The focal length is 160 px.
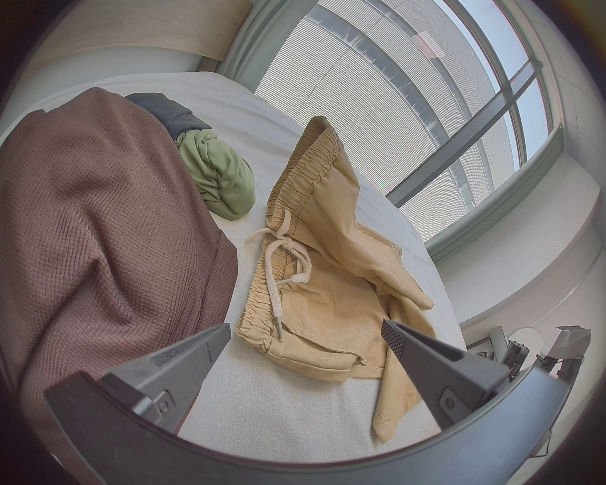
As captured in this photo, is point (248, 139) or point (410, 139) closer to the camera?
point (248, 139)

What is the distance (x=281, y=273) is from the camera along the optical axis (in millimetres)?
164

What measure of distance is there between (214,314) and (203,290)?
21mm

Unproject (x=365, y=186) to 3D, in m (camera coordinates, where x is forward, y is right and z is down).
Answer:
(0.829, 0.343, -0.306)

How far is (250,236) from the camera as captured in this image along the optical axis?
0.176m

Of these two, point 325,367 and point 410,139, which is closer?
point 325,367

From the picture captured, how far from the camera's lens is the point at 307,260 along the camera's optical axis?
182mm

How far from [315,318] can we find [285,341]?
0.144ft

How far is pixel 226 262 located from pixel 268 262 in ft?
0.129

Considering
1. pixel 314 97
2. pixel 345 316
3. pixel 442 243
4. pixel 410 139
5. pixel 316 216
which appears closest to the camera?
pixel 316 216

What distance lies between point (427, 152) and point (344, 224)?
1.511 meters

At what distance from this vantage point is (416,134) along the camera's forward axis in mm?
952

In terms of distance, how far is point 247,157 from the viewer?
269 mm

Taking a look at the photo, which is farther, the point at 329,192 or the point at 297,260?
the point at 297,260

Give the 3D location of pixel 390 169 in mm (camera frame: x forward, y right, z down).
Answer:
(1192, 729, -607)

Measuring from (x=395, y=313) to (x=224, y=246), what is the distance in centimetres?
28.4

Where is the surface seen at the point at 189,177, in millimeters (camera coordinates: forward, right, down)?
(140, -115, -66)

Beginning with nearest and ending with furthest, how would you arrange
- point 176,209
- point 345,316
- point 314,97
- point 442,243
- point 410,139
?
point 176,209 → point 345,316 → point 314,97 → point 410,139 → point 442,243

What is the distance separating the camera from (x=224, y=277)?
0.440ft

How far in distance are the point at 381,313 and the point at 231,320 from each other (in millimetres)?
215

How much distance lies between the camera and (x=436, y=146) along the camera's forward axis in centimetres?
98.6

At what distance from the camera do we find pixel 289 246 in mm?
177

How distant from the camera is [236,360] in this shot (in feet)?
0.354
